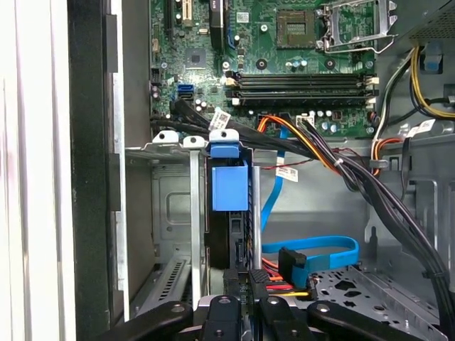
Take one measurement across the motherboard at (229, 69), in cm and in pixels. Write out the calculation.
True size ≈ 24.4 cm
Edges: (151, 69), (375, 69)
Size in the image = 375 - 151 = 224 px
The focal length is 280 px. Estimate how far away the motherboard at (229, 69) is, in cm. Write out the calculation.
Depth = focal length * true size / size in the image = 280 * 24.4 / 224 = 30.5 cm
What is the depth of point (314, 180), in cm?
32.8
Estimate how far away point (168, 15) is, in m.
0.302
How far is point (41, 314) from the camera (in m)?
0.326
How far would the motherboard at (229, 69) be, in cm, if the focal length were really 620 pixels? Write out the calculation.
Depth = focal length * true size / size in the image = 620 * 24.4 / 224 = 67.5 cm
